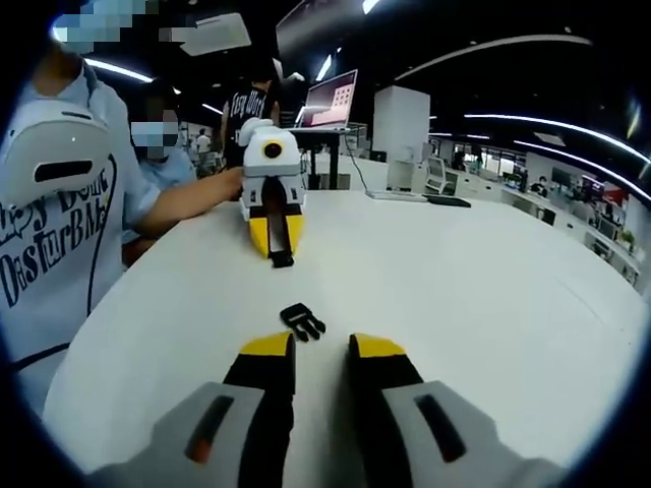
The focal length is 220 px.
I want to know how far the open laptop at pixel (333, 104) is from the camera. about 67.4 cm
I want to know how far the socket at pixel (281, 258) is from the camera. about 21.1 cm
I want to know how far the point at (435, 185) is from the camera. about 284.9 cm
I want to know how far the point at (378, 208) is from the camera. about 41.7 cm
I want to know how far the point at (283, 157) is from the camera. about 25.3 cm
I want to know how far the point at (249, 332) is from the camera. about 12.6 cm
